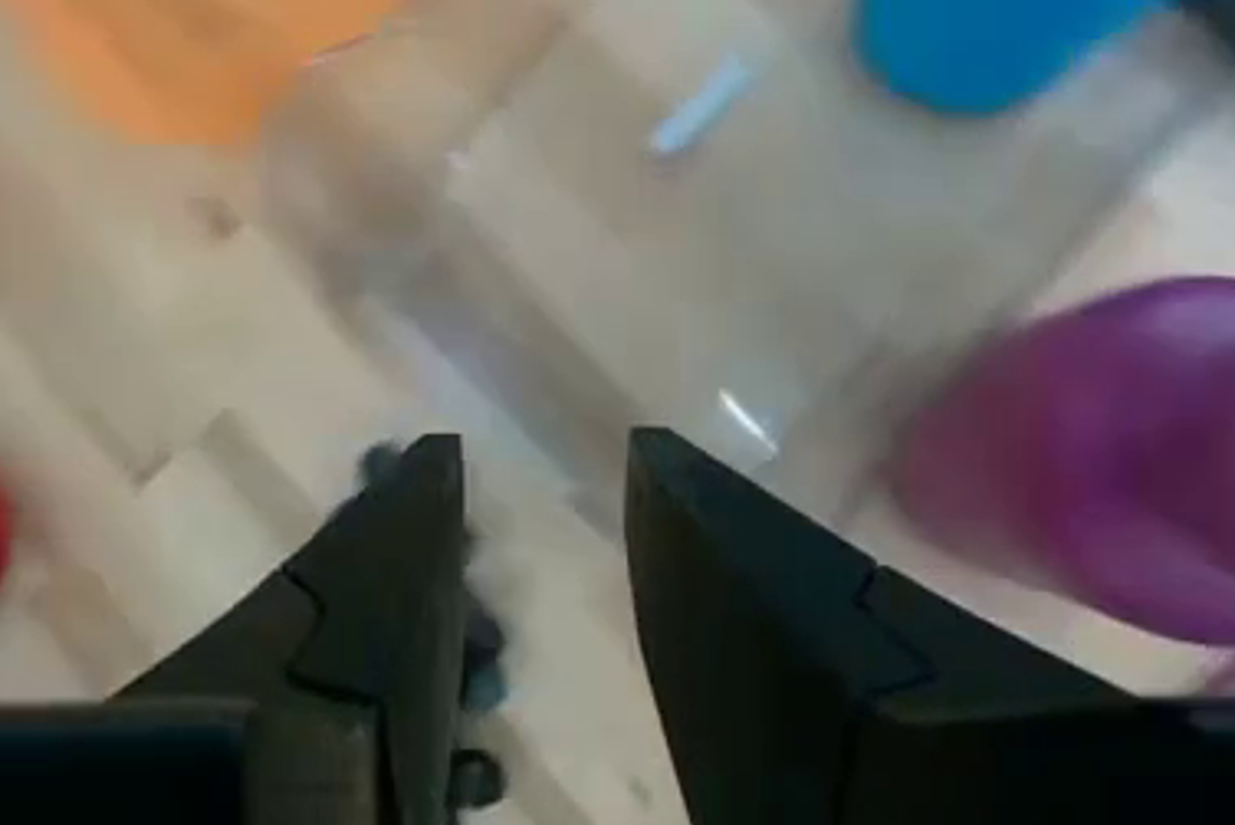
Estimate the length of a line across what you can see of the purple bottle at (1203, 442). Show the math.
Physical span ≈ 6.8 cm
Edge pixels: (1203, 277), (1203, 642)
Span in the image = 642 - 277 = 365 px
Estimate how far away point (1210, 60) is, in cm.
33.7
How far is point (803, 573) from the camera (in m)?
0.07
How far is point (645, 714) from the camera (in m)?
0.34
